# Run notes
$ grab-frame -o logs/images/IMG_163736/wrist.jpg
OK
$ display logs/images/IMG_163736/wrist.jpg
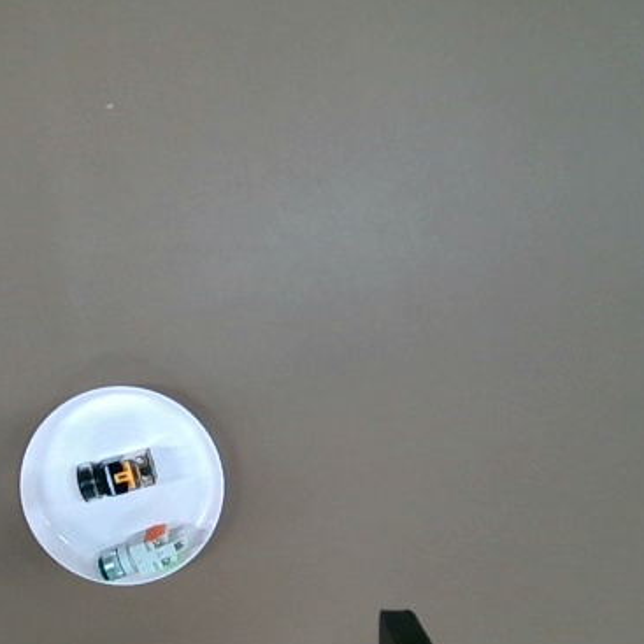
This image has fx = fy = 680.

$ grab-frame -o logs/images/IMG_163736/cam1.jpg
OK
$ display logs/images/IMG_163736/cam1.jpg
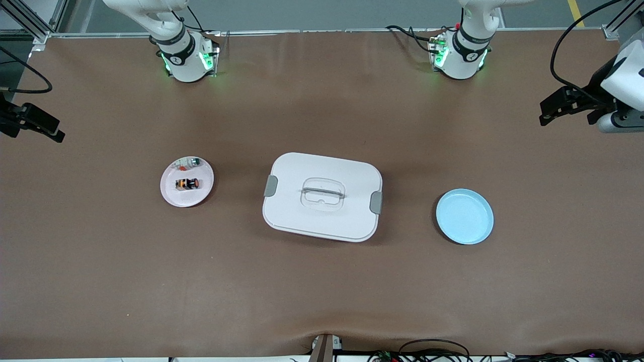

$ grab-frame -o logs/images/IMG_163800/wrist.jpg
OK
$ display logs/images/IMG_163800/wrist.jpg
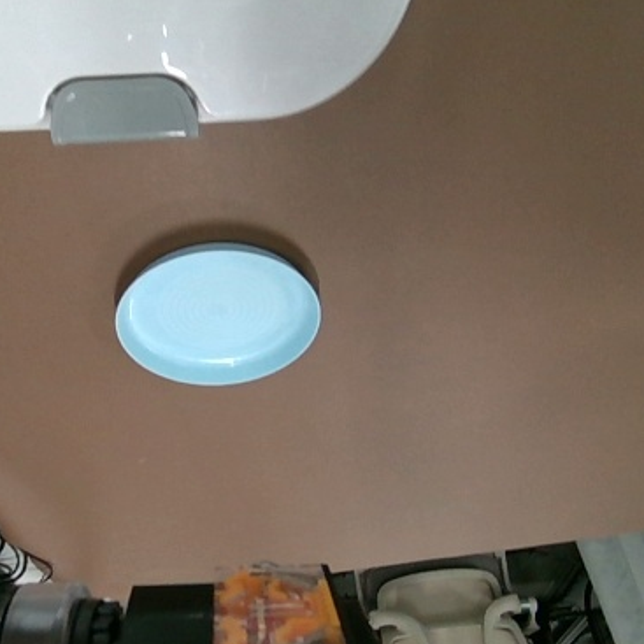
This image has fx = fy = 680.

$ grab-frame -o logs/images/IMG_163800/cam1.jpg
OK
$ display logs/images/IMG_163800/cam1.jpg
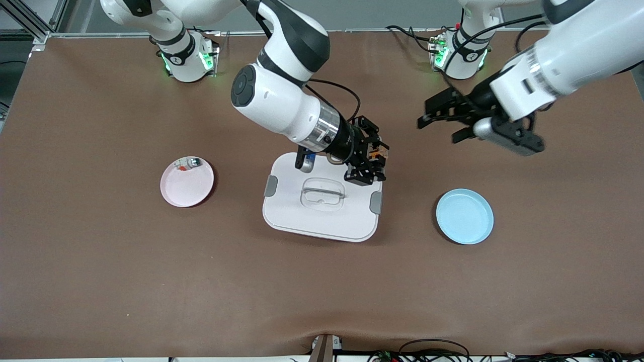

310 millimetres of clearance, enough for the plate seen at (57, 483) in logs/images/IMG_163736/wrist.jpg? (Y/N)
Y
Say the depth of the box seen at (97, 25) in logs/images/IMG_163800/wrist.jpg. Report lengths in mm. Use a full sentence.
The box seen at (97, 25) in logs/images/IMG_163800/wrist.jpg is at a depth of 264 millimetres.
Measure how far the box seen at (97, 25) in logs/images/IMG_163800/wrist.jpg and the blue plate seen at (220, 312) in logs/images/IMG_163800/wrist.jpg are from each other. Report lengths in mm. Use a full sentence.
Measured in 3D, the distance from the box seen at (97, 25) in logs/images/IMG_163800/wrist.jpg to the blue plate seen at (220, 312) in logs/images/IMG_163800/wrist.jpg is 391 millimetres.
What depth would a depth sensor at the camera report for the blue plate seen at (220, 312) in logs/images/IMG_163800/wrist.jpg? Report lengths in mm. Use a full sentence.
The z-distance from the camera to the blue plate seen at (220, 312) in logs/images/IMG_163800/wrist.jpg is 644 millimetres.
